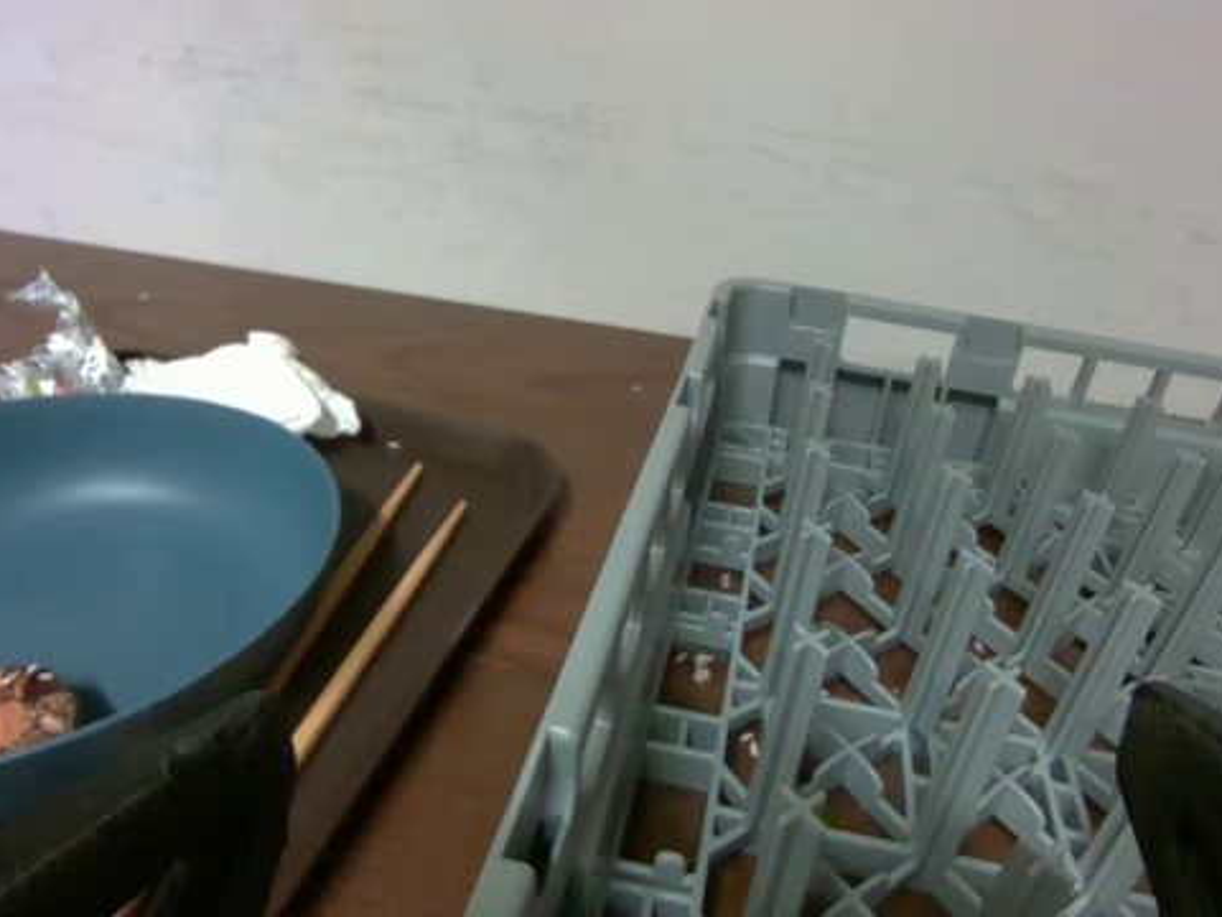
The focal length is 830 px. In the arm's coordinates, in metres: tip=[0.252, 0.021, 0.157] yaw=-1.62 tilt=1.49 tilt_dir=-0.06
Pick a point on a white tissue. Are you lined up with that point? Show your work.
White tissue: pixel (245, 378)
Where the gripper would land if lowered straight down: below the picture
Gap right in the picture: about -0.224 m
Gap up in the picture: about 0.319 m
Picture right, in the arm's axes = (cos(yaw), sin(yaw)) = (cos(-1.62), sin(-1.62)) = (-0.049, -0.999)
Picture up, in the arm's axes = (-sin(yaw), cos(yaw)) = (0.999, -0.049)
Move = gap right * picture right + gap up * picture up = -0.224 * (-0.049, -0.999) + 0.319 * (0.999, -0.049) = (0.330, 0.208) m
Target = tip + move = (0.252, 0.021) + (0.330, 0.208) = (0.582, 0.229) m
Distance to move = sqrt(0.330^2 + 0.208^2) = 0.390 m
Lined up (within 0.02 m)? 0.390 >= 0.02, so no
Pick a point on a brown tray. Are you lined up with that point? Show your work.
Brown tray: pixel (490, 467)
Where the gripper would land if lowered straight down: below the picture
Gap right in the picture: about -0.098 m
Gap up in the picture: about 0.311 m
Picture right, in the arm's axes = (cos(yaw), sin(yaw)) = (cos(-1.62), sin(-1.62)) = (-0.049, -0.999)
Picture up, in the arm's axes = (-sin(yaw), cos(yaw)) = (0.999, -0.049)
Move = gap right * picture right + gap up * picture up = -0.098 * (-0.049, -0.999) + 0.311 * (0.999, -0.049) = (0.315, 0.083) m
Target = tip + move = (0.252, 0.021) + (0.315, 0.083) = (0.567, 0.104) m
Distance to move = sqrt(0.315^2 + 0.083^2) = 0.326 m
Lined up (within 0.02 m)? 0.326 >= 0.02, so no
